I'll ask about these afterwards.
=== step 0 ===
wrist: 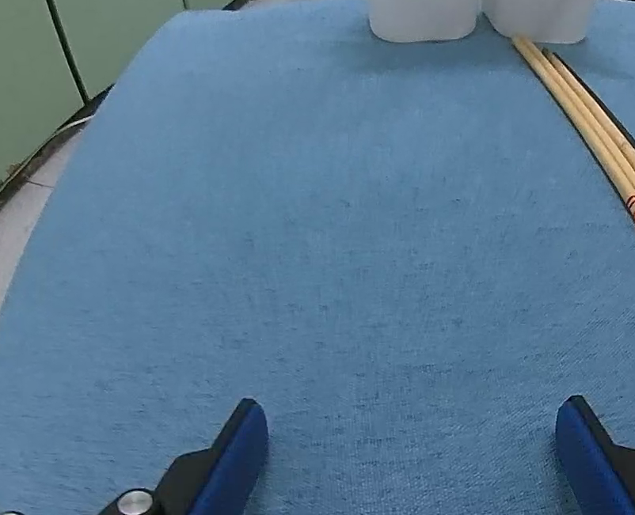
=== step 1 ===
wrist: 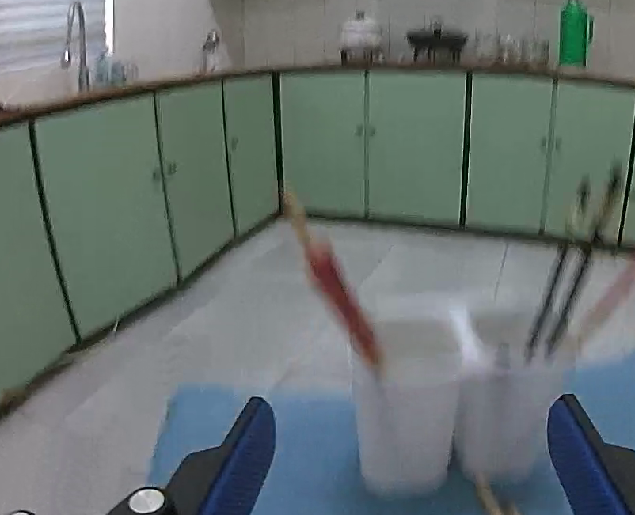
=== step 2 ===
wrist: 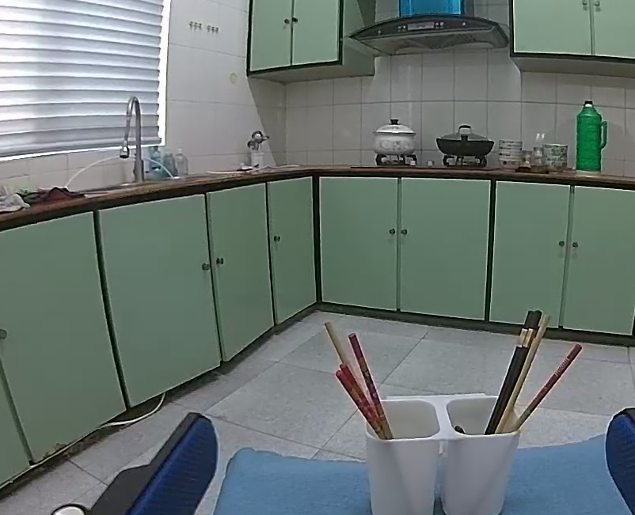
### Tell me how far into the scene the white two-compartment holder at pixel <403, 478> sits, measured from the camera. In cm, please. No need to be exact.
Roughly 42 centimeters

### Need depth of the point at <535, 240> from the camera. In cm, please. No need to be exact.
Roughly 205 centimeters

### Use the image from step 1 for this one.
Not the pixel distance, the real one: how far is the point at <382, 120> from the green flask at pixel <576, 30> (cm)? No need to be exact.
Roughly 96 centimeters

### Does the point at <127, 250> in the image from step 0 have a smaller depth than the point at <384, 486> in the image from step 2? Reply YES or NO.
YES

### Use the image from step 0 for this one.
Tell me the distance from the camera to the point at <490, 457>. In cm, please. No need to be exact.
Roughly 11 centimeters

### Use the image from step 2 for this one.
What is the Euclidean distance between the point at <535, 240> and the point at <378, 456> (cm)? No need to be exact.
Roughly 190 centimeters

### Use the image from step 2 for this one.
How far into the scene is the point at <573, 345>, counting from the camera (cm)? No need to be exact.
Roughly 201 centimeters

